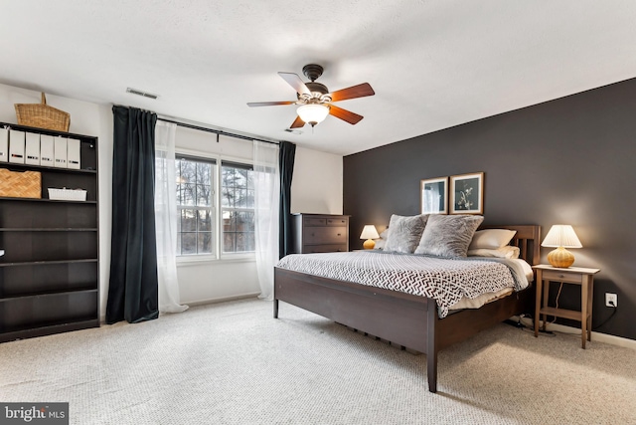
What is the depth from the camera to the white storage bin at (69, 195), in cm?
307.6
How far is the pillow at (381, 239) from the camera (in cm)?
445.1
